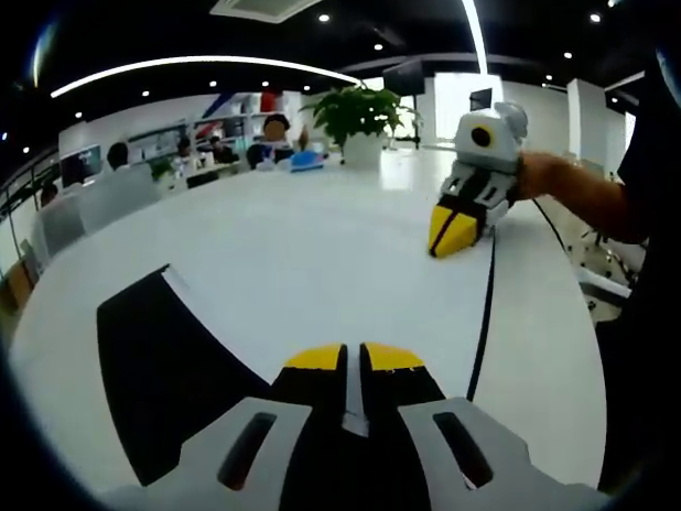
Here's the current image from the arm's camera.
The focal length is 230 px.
So how far is the surface at 269,108 from the surface at 377,198?
A. 5.94 metres B. 32.93 metres C. 18.60 metres D. 10.51 metres
A
distance from the surface at 521,101 to the surface at 454,104?
A. 0.83 metres B. 1.63 metres
B
Looking at this photo, what's the depth of the surface at 207,108?
A. 3.89 metres B. 0.38 metres C. 1.80 metres D. 0.83 metres
A
What distance separates the surface at 521,101 from the camera?
A. 4.54 metres B. 2.98 metres C. 10.51 metres D. 6.91 metres
B
distance from camera to the surface at 265,196?
A. 0.50 metres B. 0.16 metres C. 0.28 metres
A
Where along the depth axis is the surface at 423,160, counting from the camera?
A. 0.66 metres B. 2.17 metres C. 0.98 metres D. 1.46 metres
C
